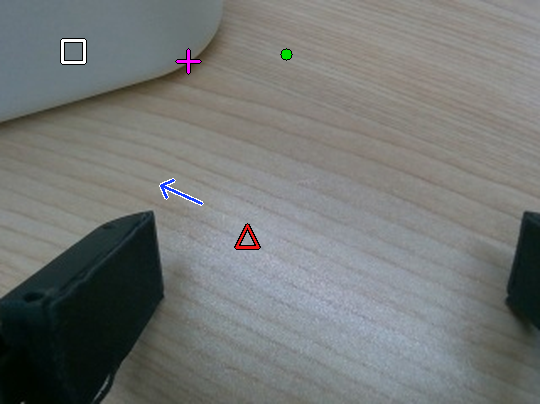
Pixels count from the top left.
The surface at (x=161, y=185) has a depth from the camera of 11.8 centimeters.
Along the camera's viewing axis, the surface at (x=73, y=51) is 11.2 centimeters out.
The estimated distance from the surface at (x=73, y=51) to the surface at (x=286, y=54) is 6.9 centimeters.
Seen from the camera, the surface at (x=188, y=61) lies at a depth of 13.2 centimeters.
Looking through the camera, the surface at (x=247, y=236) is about 10.9 centimeters away.
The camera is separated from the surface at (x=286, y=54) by 13.8 centimeters.
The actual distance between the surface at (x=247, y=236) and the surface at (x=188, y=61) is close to 6.8 centimeters.
